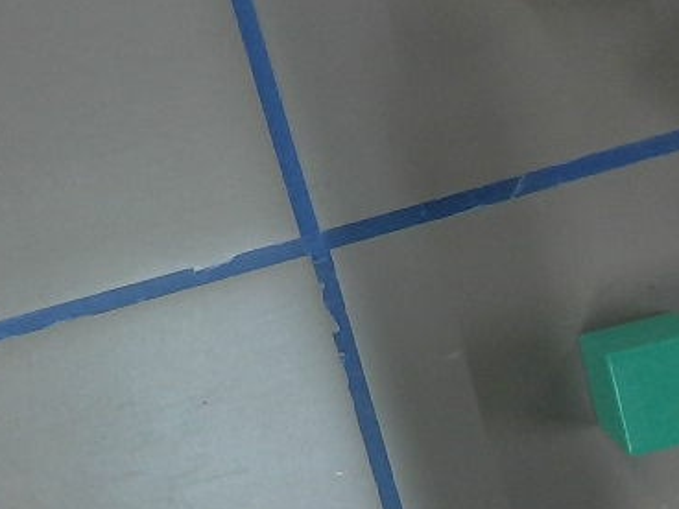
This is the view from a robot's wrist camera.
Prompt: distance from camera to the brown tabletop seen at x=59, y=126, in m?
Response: About 0.422 meters from the camera.

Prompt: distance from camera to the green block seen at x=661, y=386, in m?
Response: About 0.382 meters from the camera.

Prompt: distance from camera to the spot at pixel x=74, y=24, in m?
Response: About 0.417 meters from the camera.

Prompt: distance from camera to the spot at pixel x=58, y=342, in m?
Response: About 0.432 meters from the camera.

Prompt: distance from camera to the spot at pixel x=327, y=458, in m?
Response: About 0.436 meters from the camera.

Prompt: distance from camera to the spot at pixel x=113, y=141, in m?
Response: About 0.422 meters from the camera.

